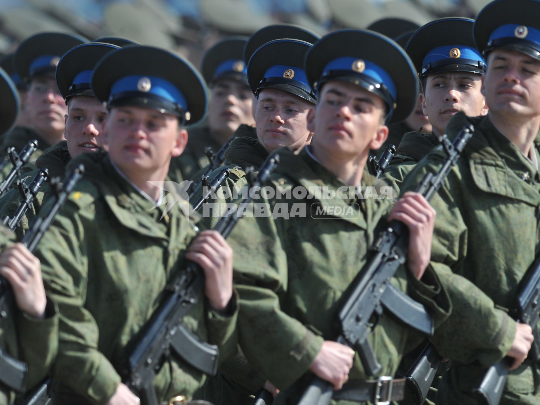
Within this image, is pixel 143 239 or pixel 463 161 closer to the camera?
pixel 143 239

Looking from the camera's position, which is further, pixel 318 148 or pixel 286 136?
pixel 286 136

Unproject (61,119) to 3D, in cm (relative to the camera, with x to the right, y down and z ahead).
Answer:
(-219, -87, 2012)

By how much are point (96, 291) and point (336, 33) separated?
237 cm

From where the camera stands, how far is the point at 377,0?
57.2 metres

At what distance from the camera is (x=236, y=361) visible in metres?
13.5

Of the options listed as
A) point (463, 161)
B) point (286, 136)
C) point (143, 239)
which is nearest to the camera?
point (143, 239)

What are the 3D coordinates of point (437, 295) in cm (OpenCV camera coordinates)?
(99, 55, 1131)

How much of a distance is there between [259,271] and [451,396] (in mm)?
2365

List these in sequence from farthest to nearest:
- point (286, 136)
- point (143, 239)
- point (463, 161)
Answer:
point (286, 136) → point (463, 161) → point (143, 239)

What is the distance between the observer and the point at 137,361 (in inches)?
379

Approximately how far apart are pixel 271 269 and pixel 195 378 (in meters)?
0.72

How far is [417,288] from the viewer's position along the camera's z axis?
11.1m

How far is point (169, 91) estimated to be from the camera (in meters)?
10.6

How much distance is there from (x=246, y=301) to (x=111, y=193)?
98cm

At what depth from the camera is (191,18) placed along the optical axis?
56405 mm

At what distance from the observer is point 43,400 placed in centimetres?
1199

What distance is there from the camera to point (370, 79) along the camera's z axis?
11071 mm

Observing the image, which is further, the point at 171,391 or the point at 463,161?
the point at 463,161

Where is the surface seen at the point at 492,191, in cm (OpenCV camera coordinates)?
(137, -7, 1174)

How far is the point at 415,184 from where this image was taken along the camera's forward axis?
11.5 metres

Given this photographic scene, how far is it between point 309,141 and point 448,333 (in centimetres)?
456

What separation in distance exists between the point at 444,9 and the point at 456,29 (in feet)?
140
